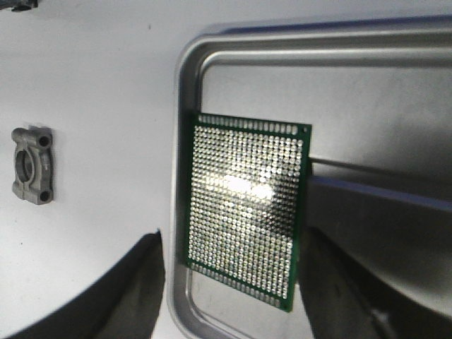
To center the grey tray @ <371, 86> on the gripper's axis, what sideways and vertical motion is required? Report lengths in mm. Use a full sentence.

To center the grey tray @ <371, 86> on the tool axis, the gripper moves 47 mm to the right and 53 mm up.

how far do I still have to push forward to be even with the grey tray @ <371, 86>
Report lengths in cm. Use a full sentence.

Along where the gripper points, the separation between its tips and the grey tray @ <371, 86> is 2.4 cm.

